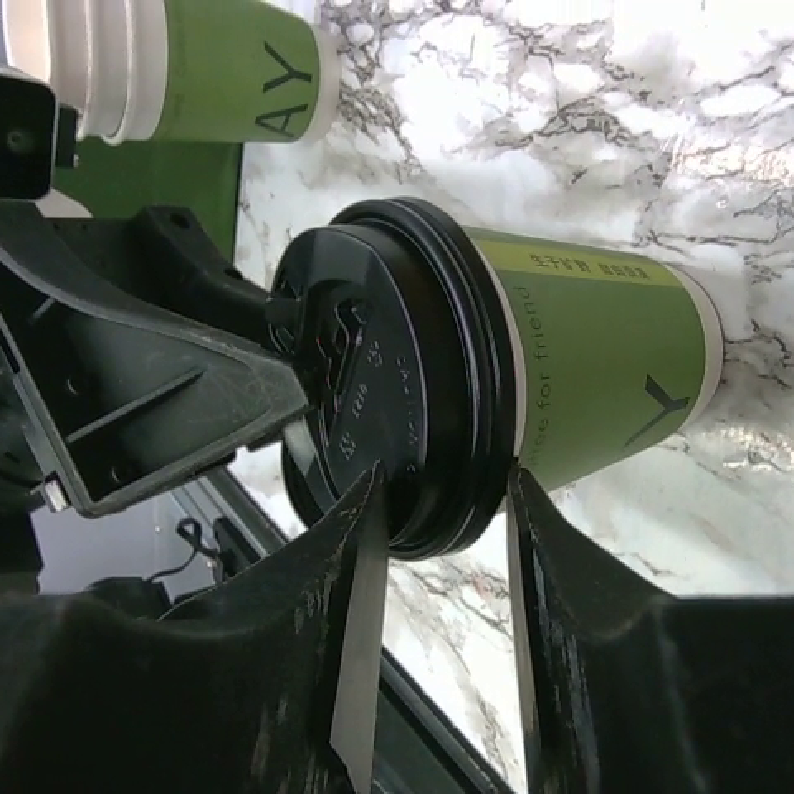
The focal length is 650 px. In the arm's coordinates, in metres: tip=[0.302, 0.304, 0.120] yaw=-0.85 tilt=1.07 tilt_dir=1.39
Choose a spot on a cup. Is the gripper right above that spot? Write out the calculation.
Cup: pixel (457, 351)
Going straight down, the gripper lands at: (610, 450)
Error right in the image ≈ 0.013 m, after correcting for the viewing angle (in raw pixels, the point is left of the landing spot)
Error up in the image ≈ 0.031 m
Image right, in the arm's axes = (cos(yaw), sin(yaw)) = (cos(-0.85), sin(-0.85)) = (0.660, -0.751)
Image up, in the arm's axes = (-sin(yaw), cos(yaw)) = (0.751, 0.660)
Move = error right × image right + error up × image up = 0.013 × (0.660, -0.751) + 0.031 × (0.751, 0.660) = (0.032, 0.011) m
New position = tip + move = (0.302, 0.304) + (0.032, 0.011) = (0.334, 0.315) m
Length of the move = √(0.032² + 0.011²) = 0.034 m
Lined up (within 0.02 m)? 0.034 ≥ 0.02, so no
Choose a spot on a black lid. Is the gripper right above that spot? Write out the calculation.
Black lid: pixel (391, 321)
Going straight down, the gripper lands at: (610, 450)
Error right in the image ≈ 0.001 m
Error up in the image ≈ 0.038 m
Image right, in the arm's axes = (cos(yaw), sin(yaw)) = (cos(-0.85), sin(-0.85)) = (0.660, -0.751)
Image up, in the arm's axes = (-sin(yaw), cos(yaw)) = (0.751, 0.660)
Move = error right × image right + error up × image up = 0.001 × (0.660, -0.751) + 0.038 × (0.751, 0.660) = (0.029, 0.024) m
New position = tip + move = (0.302, 0.304) + (0.029, 0.024) = (0.331, 0.328) m
Length of the move = √(0.029² + 0.024²) = 0.038 m
Lined up (within 0.02 m)? 0.038 ≥ 0.02, so no
